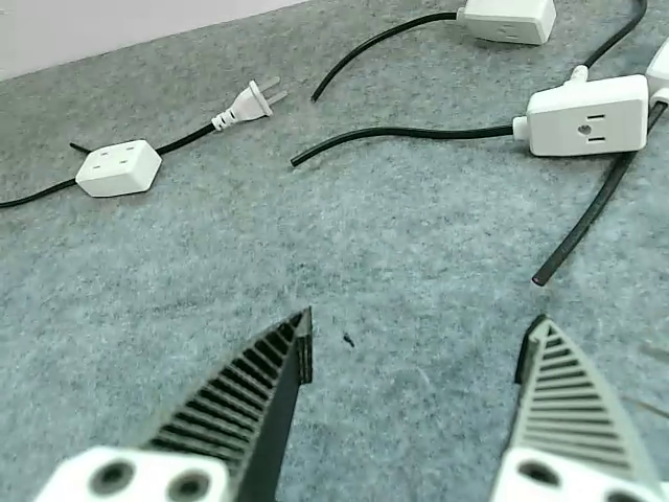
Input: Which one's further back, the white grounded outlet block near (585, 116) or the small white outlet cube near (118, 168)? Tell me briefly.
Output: The small white outlet cube is farther.
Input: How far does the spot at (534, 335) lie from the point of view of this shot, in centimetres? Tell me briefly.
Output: Around 11.4cm.
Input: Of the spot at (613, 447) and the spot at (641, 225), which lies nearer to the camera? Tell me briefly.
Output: The spot at (613, 447).
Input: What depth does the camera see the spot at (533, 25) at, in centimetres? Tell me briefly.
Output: I'd say 27.0cm.
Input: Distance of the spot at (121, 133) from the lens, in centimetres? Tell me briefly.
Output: Maybe 34.8cm.
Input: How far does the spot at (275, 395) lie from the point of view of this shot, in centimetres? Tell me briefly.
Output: That's 10.1cm.
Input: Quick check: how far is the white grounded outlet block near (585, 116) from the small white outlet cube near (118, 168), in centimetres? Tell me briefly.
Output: Roughly 25.6cm.
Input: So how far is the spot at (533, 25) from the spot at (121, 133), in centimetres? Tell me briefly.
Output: roughly 28.1cm
